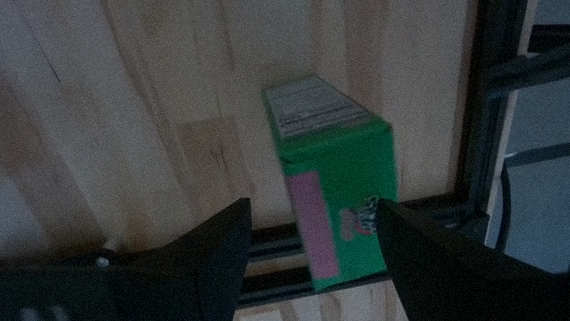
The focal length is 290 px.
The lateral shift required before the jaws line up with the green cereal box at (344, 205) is 1.2 cm to the right.
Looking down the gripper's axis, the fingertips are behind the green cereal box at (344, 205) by 1.1 cm.
